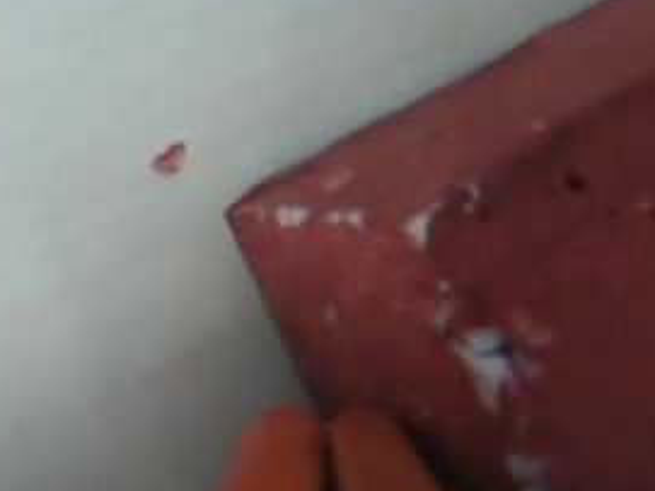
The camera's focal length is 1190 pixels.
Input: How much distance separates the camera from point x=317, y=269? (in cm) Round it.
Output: 12
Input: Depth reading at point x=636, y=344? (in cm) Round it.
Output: 10
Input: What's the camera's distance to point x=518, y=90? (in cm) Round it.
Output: 12
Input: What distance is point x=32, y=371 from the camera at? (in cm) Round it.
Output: 13
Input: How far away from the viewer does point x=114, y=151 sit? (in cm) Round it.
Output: 14
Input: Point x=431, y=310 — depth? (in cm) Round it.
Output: 10
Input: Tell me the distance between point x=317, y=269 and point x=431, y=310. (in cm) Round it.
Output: 2
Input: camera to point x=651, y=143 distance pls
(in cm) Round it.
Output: 10
